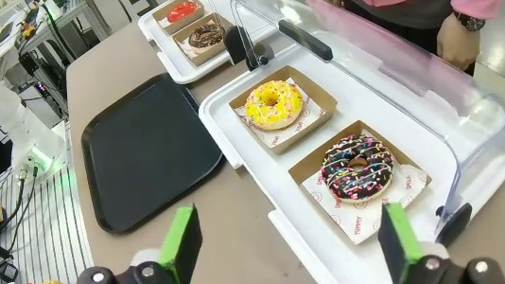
Moving sideways at a steady speed, the black tray located at (148, 149) would exit the picture quickest by heading which way, right or left?
Left.

Scanning sideways across the image, starting from which edge, right or left, would the black tray located at (148, 149) turn up sooner?
Left.

